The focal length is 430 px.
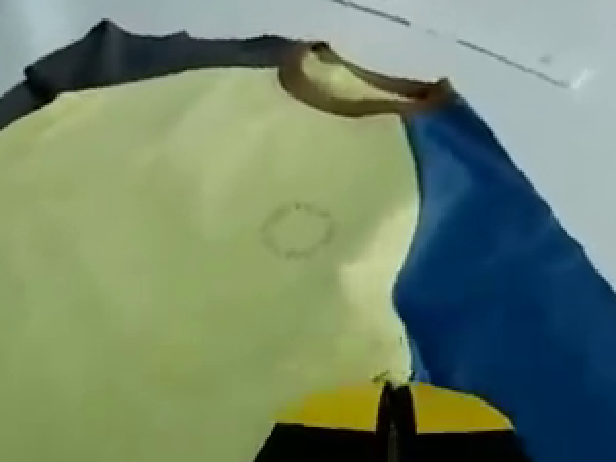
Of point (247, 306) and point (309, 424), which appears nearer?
point (309, 424)

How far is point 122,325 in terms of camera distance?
0.532 ft

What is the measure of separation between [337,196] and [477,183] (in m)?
0.070

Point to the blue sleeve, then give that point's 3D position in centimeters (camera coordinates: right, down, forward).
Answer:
(575, 343), at (10.0, 4.7, 14.2)

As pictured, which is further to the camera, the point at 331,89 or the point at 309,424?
the point at 331,89

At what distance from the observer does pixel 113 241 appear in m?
0.191

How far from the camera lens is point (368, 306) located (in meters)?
0.157

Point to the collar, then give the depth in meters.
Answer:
[339, 81], 0.275 meters

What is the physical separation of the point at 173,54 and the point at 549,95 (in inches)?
12.21

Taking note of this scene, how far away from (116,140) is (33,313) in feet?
0.390

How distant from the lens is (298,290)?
0.531 feet

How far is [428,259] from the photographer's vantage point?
17.5 centimetres

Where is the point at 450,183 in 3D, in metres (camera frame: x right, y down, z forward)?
(0.069, -0.022, 0.203)

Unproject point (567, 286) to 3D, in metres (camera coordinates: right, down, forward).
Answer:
(0.107, 0.026, 0.159)

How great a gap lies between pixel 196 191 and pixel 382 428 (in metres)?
0.146

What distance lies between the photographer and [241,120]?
0.243 m

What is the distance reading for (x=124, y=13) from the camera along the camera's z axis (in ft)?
1.529

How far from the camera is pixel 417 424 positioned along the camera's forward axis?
8.6cm

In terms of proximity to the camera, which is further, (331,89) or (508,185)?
(331,89)
